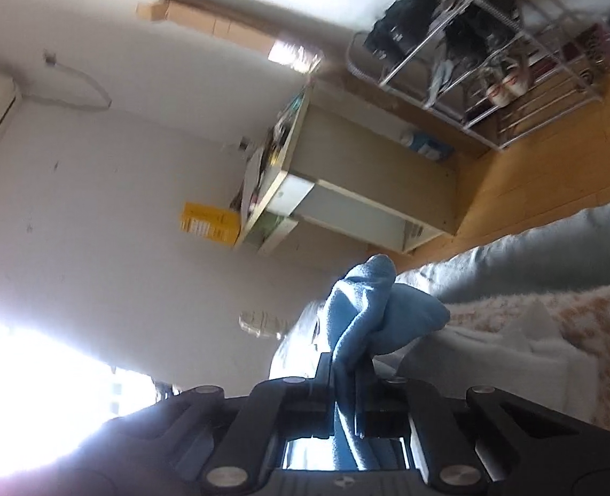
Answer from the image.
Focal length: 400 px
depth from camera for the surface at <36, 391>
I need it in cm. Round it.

About 201cm.

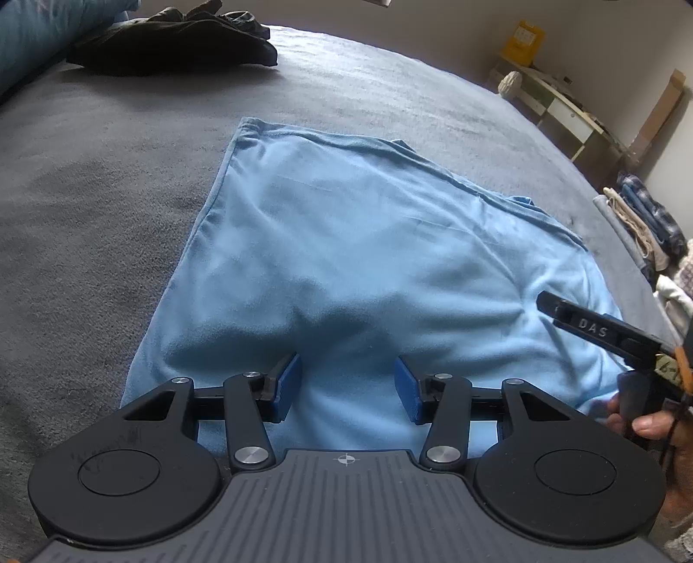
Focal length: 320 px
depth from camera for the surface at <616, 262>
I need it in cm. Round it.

About 44cm.

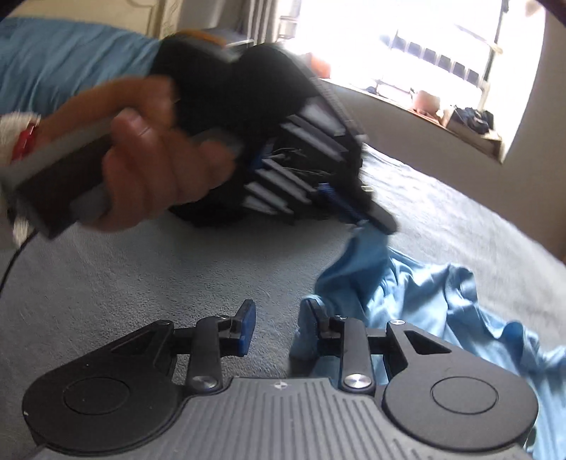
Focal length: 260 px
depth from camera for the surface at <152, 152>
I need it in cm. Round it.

About 11cm.

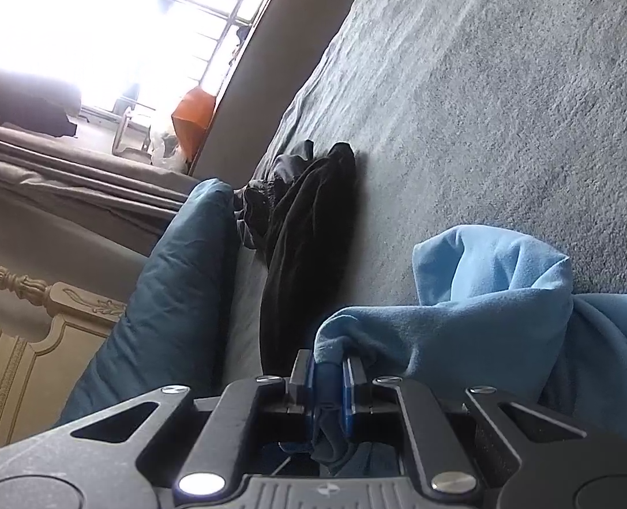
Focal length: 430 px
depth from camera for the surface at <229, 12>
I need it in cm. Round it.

About 188cm.

